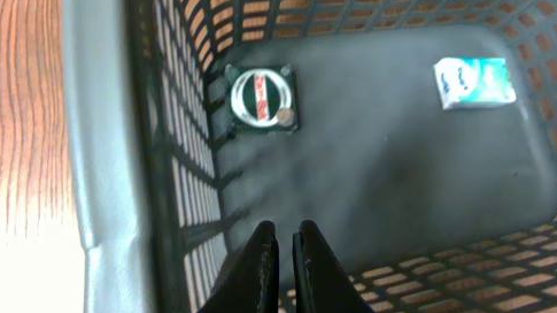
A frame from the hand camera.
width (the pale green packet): 5.4cm
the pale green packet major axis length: 7.8cm
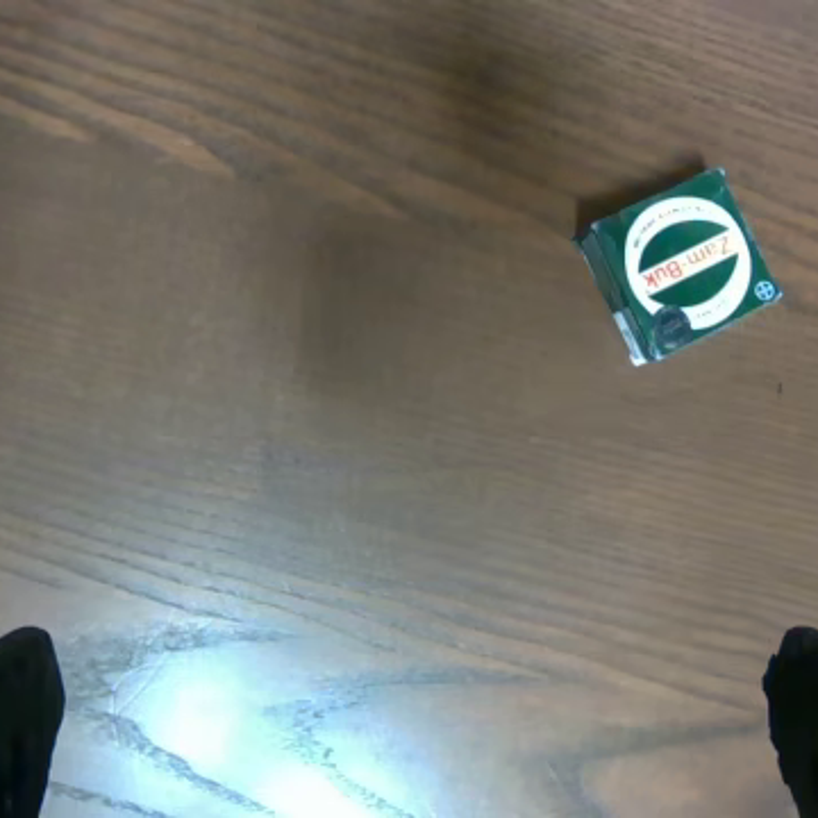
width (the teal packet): 6.5cm
